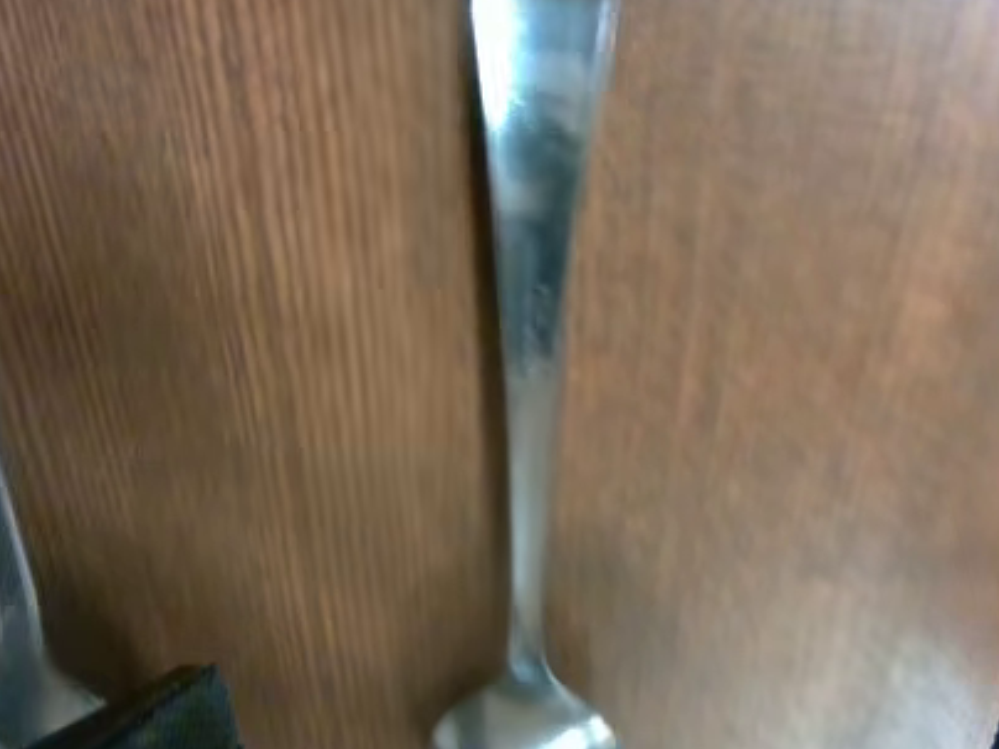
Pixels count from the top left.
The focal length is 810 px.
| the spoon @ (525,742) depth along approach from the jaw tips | 6 cm |
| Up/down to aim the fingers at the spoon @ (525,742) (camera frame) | Down |
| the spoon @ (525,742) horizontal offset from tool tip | 2 cm left |
